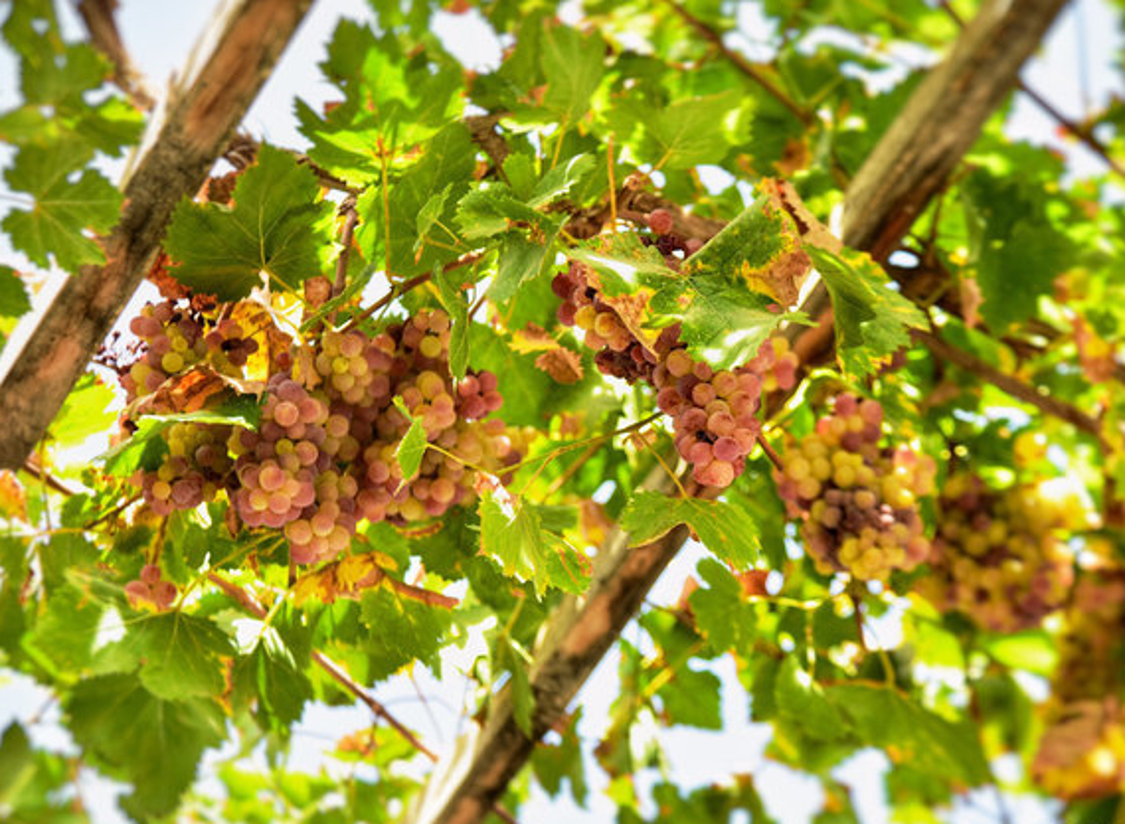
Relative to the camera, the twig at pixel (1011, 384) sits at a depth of 44.2 inches.
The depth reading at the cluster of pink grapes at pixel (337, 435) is 31.2 inches.
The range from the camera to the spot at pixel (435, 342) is 31.6 inches.
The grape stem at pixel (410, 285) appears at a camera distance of 30.8 inches.
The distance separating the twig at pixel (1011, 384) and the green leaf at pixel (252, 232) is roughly 28.7 inches.
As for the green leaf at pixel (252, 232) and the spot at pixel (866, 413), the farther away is the spot at pixel (866, 413).
